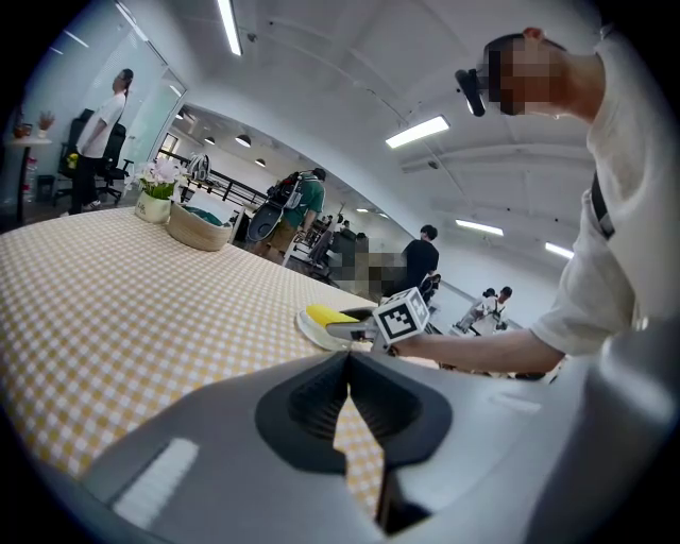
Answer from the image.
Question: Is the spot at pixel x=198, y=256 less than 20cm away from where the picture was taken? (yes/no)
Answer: No.

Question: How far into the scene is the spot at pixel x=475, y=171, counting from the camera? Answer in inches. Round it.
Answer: Estimated at 91in.

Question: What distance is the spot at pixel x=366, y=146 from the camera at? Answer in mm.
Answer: It's roughly 3195mm from the lens.

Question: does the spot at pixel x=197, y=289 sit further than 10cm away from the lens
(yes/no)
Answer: Yes.

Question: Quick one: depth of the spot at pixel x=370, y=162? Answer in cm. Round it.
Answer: The camera is 339cm from the spot at pixel x=370, y=162.

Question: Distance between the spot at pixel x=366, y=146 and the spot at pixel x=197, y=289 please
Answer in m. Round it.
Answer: Just about 4.26m.

